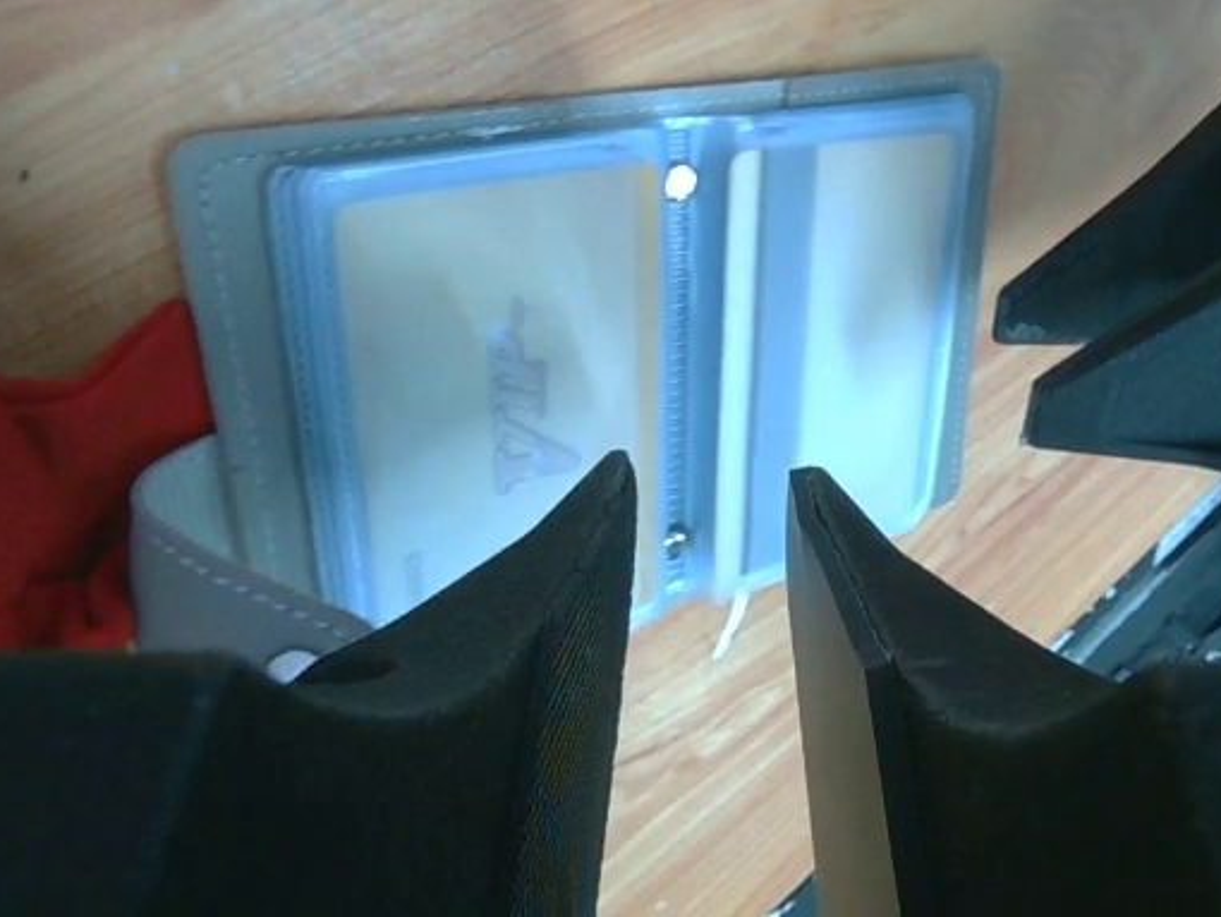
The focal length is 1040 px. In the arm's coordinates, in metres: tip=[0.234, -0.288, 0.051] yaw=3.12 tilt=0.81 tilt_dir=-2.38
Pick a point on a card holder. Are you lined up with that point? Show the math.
Card holder: at (650, 271)
Where the gripper would land, going straight down: (598, 410)
Error right in the image ≈ 0.010 m
Error up in the image ≈ 0.022 m
Image right, in the arm's axes = (cos(yaw), sin(yaw)) = (cos(3.12), sin(3.12)) = (-1.000, 0.022)
Image up, in the arm's axes = (-sin(yaw), cos(yaw)) = (-0.022, -1.000)
Move = error right · image right + error up · image up = 0.010 · (-1.000, 0.022) + 0.022 · (-0.022, -1.000) = (-0.010, -0.022) m
New position = tip + move = (0.234, -0.288) + (-0.010, -0.022) = (0.224, -0.310) m
Length of the move = √((-0.010)² + (-0.022)²) = 0.024 m
Lined up (within 0.02 m)? 0.024 ≥ 0.02, so no
